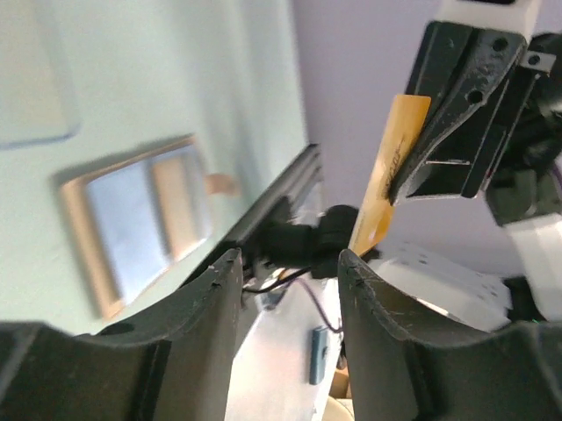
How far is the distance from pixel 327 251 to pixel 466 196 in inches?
9.24

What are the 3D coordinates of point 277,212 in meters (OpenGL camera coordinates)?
(-0.004, -0.003, -0.554)

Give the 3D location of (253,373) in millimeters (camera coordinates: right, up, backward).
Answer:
(-36, -216, -501)

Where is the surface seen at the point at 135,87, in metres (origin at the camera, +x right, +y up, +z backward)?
(-0.113, 0.096, -0.297)

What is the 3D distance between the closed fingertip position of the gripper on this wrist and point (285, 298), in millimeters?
477

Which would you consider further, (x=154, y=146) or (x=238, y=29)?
(x=238, y=29)

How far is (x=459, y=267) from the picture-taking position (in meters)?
0.481

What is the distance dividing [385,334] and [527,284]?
50.9 cm

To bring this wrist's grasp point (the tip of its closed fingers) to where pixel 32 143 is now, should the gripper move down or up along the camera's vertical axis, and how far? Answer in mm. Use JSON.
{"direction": "up", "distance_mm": 58}

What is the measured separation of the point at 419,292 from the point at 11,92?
441 mm

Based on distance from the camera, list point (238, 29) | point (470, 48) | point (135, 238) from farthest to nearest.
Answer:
point (238, 29) → point (135, 238) → point (470, 48)

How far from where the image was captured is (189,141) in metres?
0.366

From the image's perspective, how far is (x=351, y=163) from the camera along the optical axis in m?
0.765

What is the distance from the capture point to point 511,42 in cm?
20.8

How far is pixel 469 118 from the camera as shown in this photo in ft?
0.747

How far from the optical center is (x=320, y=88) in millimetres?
713

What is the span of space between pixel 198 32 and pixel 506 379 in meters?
0.402

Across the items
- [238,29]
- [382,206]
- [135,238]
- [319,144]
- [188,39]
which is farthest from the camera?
[319,144]

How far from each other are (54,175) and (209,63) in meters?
0.216

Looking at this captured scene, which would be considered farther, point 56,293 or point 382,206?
point 56,293

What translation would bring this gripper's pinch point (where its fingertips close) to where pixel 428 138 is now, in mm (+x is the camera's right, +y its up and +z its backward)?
(77, 59, -54)

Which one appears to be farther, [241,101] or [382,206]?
[241,101]

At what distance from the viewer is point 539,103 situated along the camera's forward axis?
0.898 feet

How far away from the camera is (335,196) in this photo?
0.813 m

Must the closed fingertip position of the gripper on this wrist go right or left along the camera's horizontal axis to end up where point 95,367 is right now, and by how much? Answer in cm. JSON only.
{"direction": "left", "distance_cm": 2.7}

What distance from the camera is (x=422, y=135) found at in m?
0.205

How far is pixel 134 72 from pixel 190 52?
8.4cm
